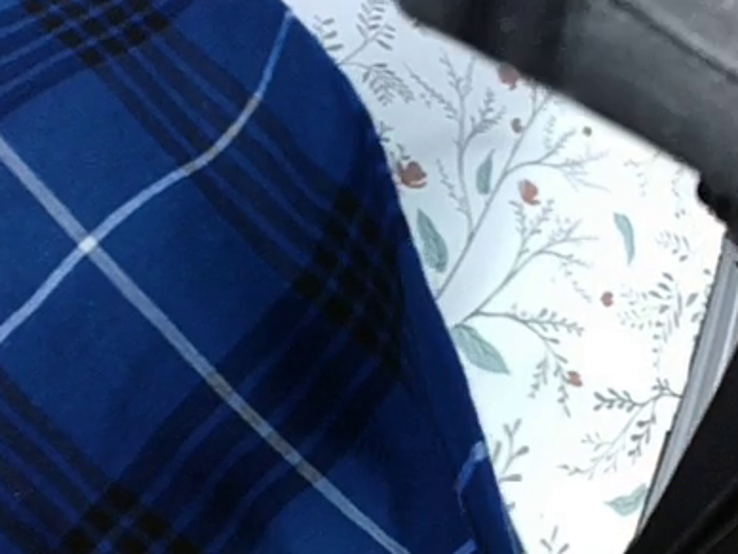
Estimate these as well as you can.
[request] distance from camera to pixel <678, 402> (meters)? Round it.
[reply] About 0.27 m from the camera.
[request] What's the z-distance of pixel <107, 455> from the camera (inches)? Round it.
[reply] About 6 in.
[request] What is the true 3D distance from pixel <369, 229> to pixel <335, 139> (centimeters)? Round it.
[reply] Around 3 cm, point to point.
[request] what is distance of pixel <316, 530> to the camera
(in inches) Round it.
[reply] The depth is 6 in.
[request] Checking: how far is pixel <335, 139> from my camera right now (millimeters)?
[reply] Depth: 206 mm.
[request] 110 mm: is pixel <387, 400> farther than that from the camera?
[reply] Yes
